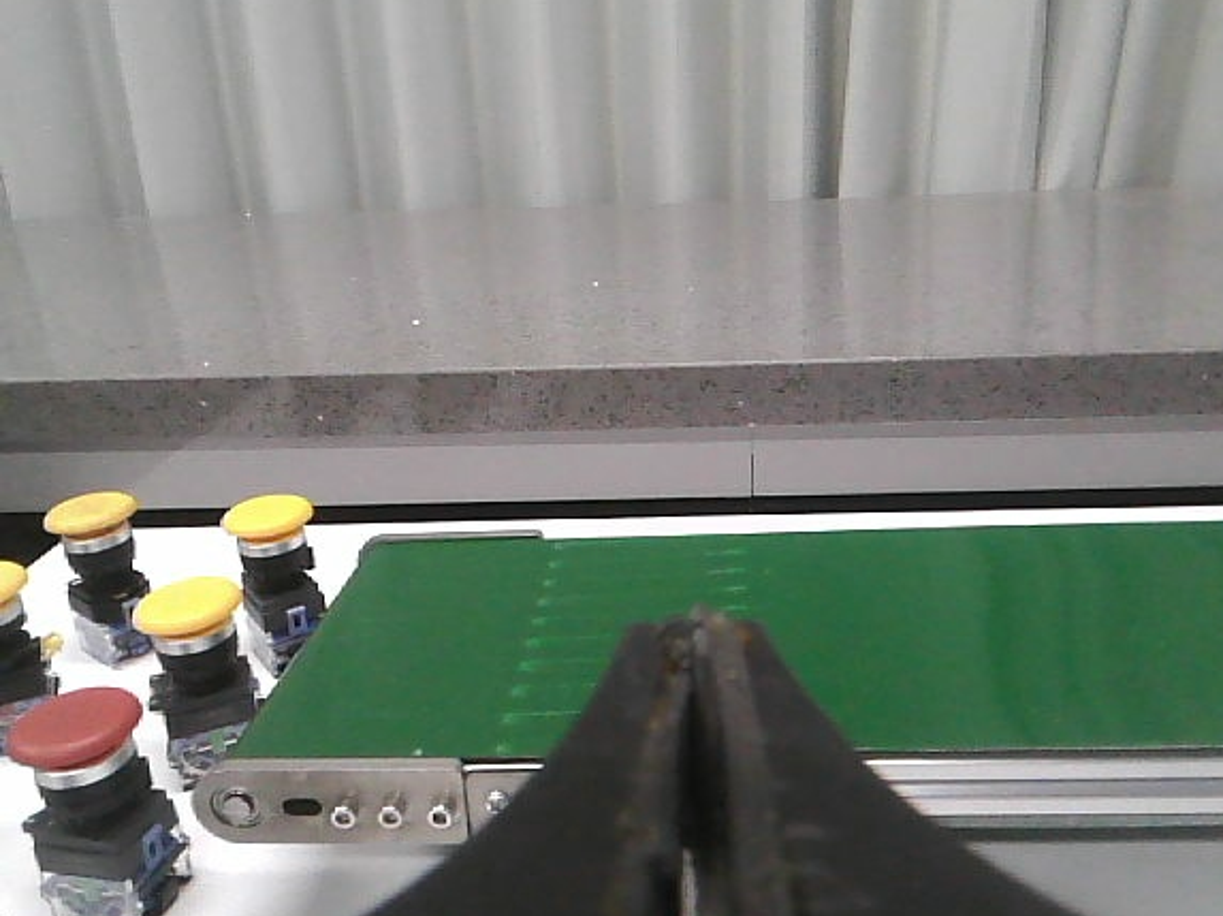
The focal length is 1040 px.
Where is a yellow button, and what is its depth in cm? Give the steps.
Location: (193, 607)
Endpoints: (137, 607), (235, 607)
Apparent size = 235 - 137 = 98 px
Physical size ~ 3.5 cm
Depth = focal length * physical size / apparent size = 1040 * 3.5 / 98 = 37.1 cm
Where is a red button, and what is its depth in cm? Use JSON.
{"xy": [77, 729], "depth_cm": 32.6}
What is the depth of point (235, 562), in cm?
59.3
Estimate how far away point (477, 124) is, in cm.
110.4
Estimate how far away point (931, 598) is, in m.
0.393
